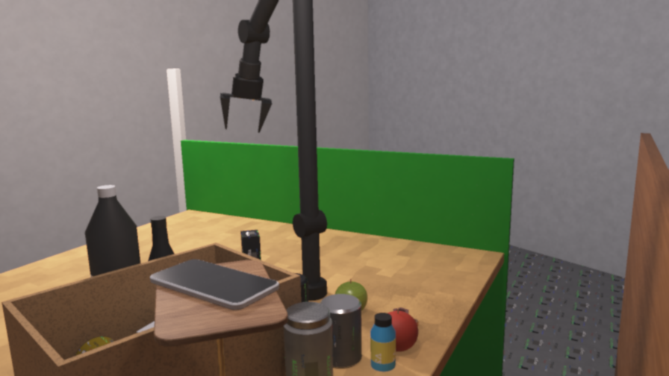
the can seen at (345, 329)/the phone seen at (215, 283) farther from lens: can
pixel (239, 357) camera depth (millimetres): 810
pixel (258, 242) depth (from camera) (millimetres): 1057
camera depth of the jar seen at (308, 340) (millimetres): 791
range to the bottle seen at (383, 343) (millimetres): 882
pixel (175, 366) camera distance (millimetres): 731
